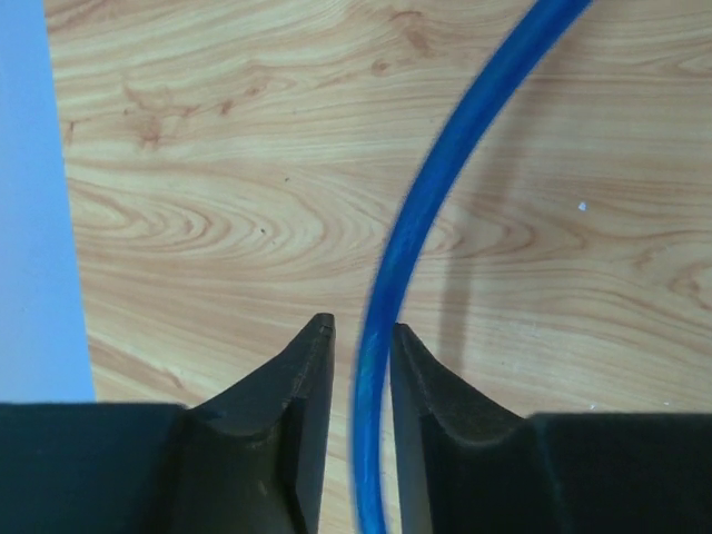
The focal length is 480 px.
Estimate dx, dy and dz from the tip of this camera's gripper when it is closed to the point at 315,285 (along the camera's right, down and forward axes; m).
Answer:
(-0.023, -0.011, 0.100)

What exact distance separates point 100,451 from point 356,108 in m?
0.203

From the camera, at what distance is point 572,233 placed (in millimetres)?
177

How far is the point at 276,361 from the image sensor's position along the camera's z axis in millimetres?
106

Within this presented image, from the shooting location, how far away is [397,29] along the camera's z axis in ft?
0.655

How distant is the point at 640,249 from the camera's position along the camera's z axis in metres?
0.166

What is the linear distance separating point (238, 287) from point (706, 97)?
232 mm

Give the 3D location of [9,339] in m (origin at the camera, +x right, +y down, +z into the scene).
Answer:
(-0.277, 0.058, 0.384)

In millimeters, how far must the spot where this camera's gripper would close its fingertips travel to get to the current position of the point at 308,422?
57

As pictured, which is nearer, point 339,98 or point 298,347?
point 298,347

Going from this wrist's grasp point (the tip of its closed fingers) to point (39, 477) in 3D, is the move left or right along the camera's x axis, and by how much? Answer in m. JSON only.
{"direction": "left", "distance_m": 0.022}

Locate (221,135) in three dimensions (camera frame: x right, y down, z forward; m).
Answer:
(-0.074, -0.073, 0.266)

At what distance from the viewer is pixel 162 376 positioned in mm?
342

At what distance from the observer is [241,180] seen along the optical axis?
0.868 feet

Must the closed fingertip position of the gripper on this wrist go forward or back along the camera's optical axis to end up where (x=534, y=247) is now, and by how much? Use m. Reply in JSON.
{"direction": "forward", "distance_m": 0.037}

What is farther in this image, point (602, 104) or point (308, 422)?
point (602, 104)

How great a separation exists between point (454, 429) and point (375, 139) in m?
0.169

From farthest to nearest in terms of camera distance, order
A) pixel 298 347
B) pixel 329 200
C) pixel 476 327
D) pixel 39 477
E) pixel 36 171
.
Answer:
pixel 36 171, pixel 329 200, pixel 476 327, pixel 298 347, pixel 39 477

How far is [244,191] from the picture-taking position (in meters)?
0.264

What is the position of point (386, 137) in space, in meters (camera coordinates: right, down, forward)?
(0.013, -0.057, 0.212)

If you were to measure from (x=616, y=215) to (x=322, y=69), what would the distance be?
5.57 inches

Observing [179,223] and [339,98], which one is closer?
[339,98]

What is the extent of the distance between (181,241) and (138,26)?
0.427 feet

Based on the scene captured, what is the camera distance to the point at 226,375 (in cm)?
30.3

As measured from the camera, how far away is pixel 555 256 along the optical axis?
18.2 centimetres

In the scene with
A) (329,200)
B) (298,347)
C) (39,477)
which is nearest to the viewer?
(39,477)

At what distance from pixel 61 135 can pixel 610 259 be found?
370mm
